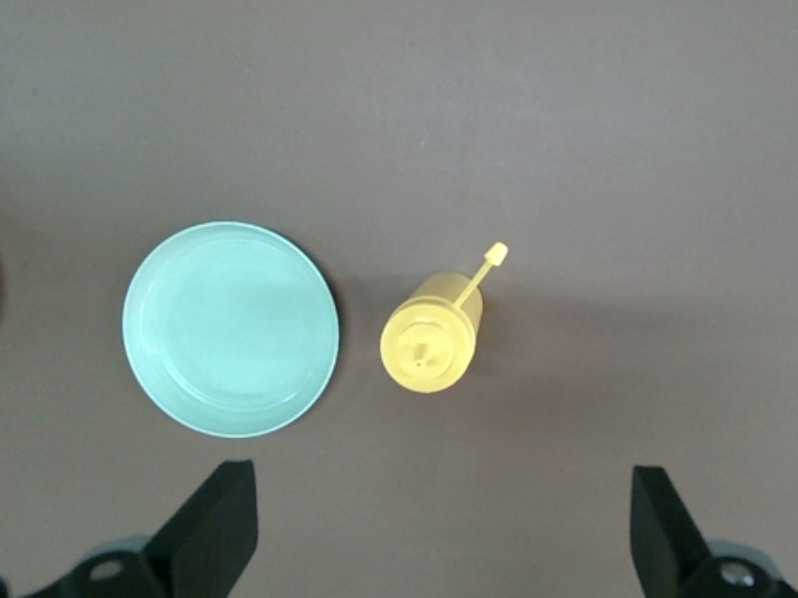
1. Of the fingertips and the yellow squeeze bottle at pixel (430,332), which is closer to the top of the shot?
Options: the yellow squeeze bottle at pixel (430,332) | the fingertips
the yellow squeeze bottle at pixel (430,332)
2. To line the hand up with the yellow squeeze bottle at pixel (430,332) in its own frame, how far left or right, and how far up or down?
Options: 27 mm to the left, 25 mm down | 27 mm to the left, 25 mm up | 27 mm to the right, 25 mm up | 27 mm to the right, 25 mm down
27 mm to the left, 25 mm down
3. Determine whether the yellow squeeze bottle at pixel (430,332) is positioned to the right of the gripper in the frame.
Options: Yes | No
No
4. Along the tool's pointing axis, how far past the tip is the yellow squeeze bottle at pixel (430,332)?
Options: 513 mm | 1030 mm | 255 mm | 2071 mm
255 mm
